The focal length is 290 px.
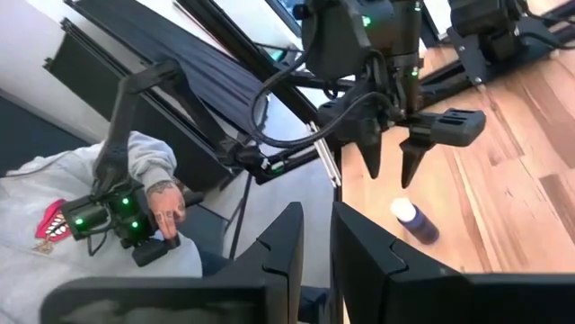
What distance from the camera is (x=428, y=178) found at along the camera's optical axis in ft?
1.646

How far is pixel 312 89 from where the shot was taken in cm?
62.3

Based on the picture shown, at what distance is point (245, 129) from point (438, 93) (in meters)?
2.529

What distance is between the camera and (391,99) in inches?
11.11

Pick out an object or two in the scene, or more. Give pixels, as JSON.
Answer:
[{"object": "person", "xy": [168, 205]}]

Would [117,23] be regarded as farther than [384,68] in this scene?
Yes

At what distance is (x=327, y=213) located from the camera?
1772 millimetres

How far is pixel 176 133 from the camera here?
8.717 ft

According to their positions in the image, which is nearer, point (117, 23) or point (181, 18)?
point (117, 23)

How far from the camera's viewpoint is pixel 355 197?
0.589 meters

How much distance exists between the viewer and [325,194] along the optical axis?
187.4 centimetres

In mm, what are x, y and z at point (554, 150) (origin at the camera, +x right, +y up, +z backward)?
(356, 15, -394)

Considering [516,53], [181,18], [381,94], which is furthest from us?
[181,18]

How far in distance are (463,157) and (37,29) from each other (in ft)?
10.290

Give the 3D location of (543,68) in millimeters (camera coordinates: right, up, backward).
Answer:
(405, 151, -468)

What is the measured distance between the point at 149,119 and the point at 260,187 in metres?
1.174

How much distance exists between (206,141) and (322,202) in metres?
1.508

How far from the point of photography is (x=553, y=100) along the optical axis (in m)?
0.430
